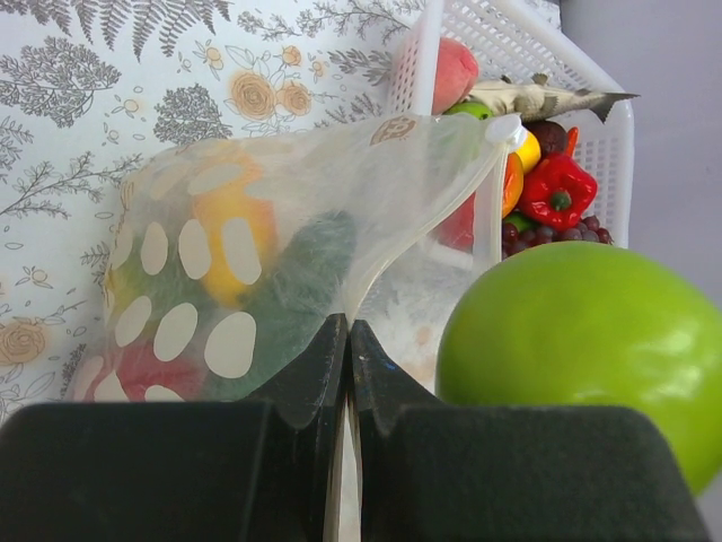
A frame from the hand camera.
What's the depth of the surface at [533, 93] in this frame?
1) 5.3 in
2) 2.8 in
3) 18.9 in
4) 10.0 in
3)

depth from camera for the surface at [27, 168]
1) 6.9 in
2) 18.2 in
3) 29.6 in
4) 11.2 in
4)

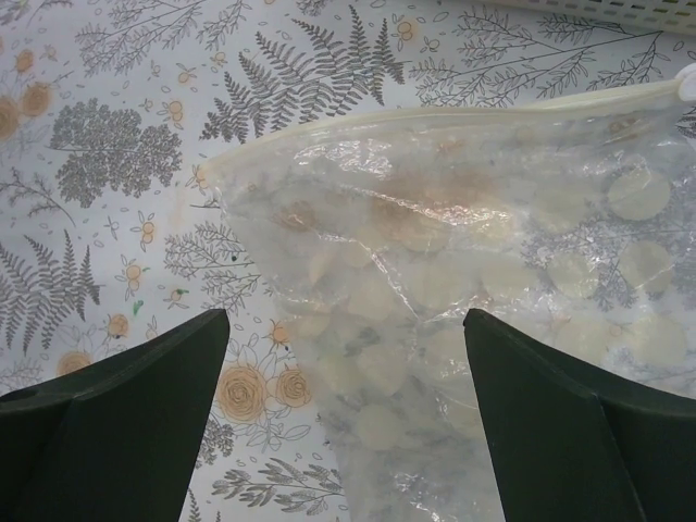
What's the depth of the surface at [394, 411] in this frame?
1) 10.9 in
2) 32.3 in
3) 18.8 in
4) 6.4 in
1)

depth from camera for the surface at [337, 59]
1) 5.7 in
2) 11.8 in
2)

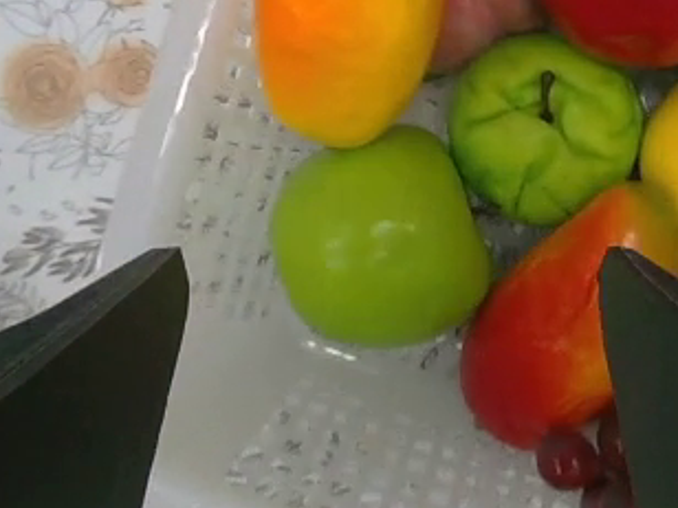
What's the depth of the surface at [199, 126] in this frame?
1) 10.8 in
2) 7.1 in
1)

depth from camera for the surface at [69, 146]
1) 31.5 in
2) 15.2 in
2)

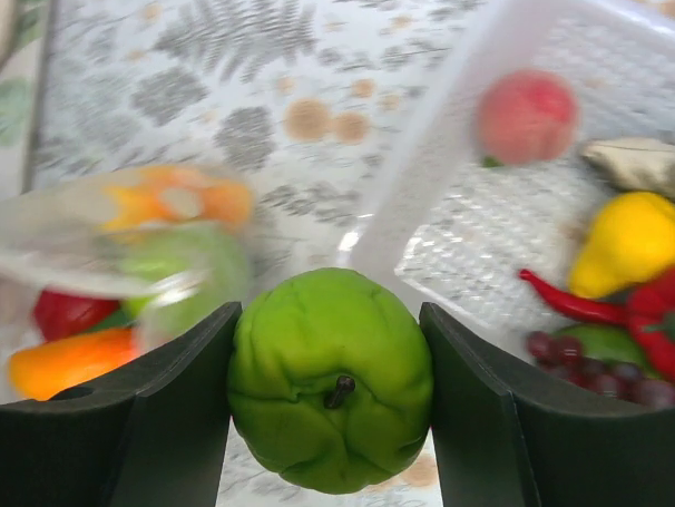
What's the depth of the surface at [193, 224] in this frame?
1) 5.6 in
2) 3.1 in
3) 9.9 in
3)

depth from camera for the surface at [620, 30]
1) 5.7 in
2) 21.9 in
3) 11.2 in
3)

